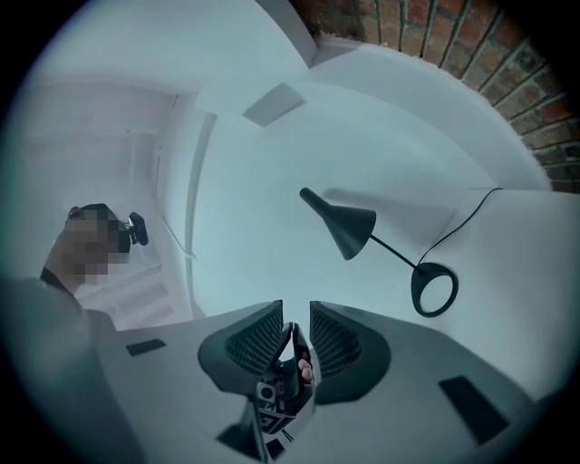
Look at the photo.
Range to point (x=356, y=304) in centimetres? Reply in plain English.
51.5 cm or so.

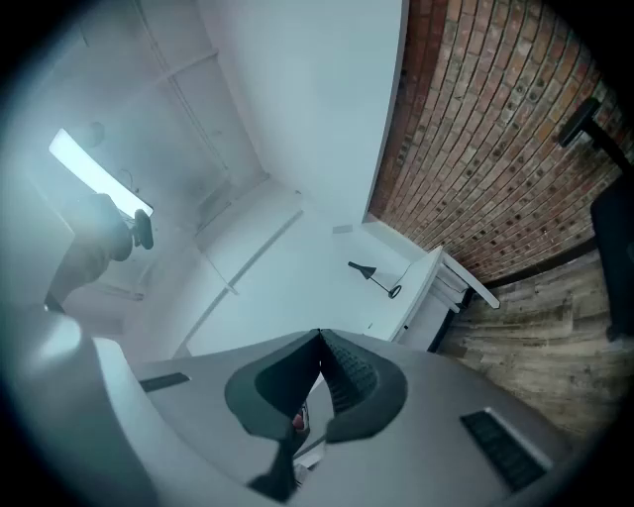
Range to point (x=246, y=353) in centimetres? Reply in plain English.
6.6 cm or so.

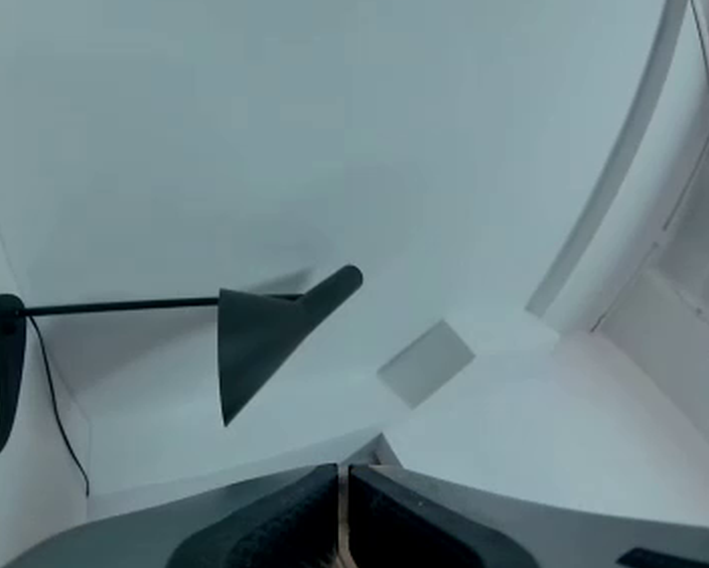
Range to point (x=480, y=303) in centimetres? Reply in plain English.
81.2 cm or so.

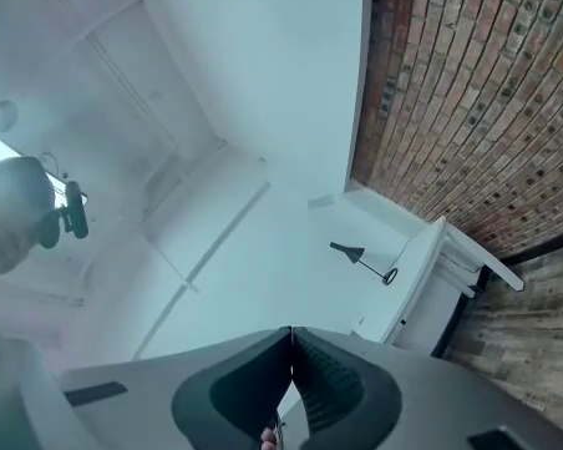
Range to point (x=208, y=206) in centimetres? Reply in plain English.
174.7 cm or so.

